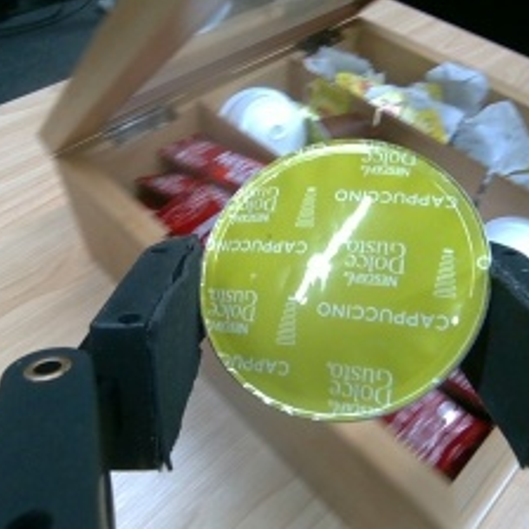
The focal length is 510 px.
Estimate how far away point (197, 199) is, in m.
0.225
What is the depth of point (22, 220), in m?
0.315
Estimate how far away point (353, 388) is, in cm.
8.1
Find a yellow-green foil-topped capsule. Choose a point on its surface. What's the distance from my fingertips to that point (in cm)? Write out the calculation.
Where the fingertips would meet: at (320, 279), depth: about 11.4 cm
Yellow-green foil-topped capsule: at (343, 286), depth: about 8.2 cm
Ahead = object depth - fingertip depth = 8.2 - 11.4 = -3.2 cm
Right of the fingertips: about 0.1 cm
Down from the fingertips: about -0.1 cm
Straight-line distance = sqrt(ahead^2 + right^2 + down^2) = sqrt((-3.2)^2 + 0.1^2 + (-0.1)^2) = 3.2 cm
